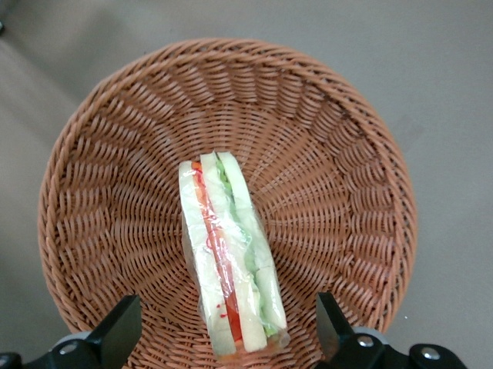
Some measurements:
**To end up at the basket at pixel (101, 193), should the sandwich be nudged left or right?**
Left

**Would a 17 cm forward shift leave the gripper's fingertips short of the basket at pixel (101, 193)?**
No

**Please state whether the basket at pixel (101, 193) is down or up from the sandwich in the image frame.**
Up

